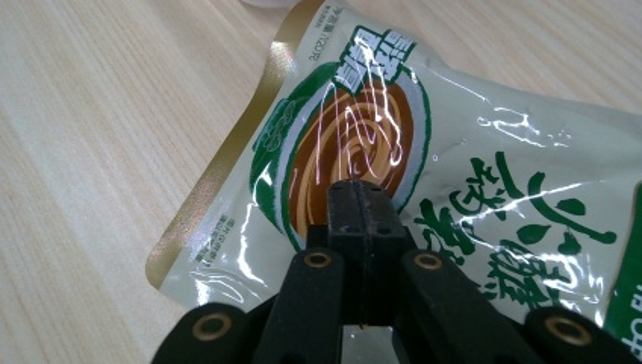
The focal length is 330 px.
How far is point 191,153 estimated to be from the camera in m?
0.12

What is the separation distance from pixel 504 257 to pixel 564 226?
0.120ft

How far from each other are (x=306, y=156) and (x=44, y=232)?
9.4 cm

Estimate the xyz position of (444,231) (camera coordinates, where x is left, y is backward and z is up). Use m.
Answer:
(-0.035, -0.093, -0.014)

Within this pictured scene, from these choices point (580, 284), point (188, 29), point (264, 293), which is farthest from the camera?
point (188, 29)

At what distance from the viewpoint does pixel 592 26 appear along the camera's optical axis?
5.27 inches

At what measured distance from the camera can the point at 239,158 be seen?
0.12 m

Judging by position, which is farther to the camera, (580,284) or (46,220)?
(46,220)

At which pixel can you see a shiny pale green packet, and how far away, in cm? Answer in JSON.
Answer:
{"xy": [485, 152], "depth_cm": 11.0}

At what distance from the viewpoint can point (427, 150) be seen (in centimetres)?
11.4

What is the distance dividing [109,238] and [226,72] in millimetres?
74

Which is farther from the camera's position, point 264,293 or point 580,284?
point 264,293

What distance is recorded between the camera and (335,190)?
3.64 inches

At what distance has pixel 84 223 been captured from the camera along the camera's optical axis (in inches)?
4.44

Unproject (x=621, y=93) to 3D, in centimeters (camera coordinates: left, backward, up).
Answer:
(-11.5, -12.5, 3.4)

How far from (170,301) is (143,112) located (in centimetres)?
6.9

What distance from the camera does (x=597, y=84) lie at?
0.13 meters

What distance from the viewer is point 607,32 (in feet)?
0.43
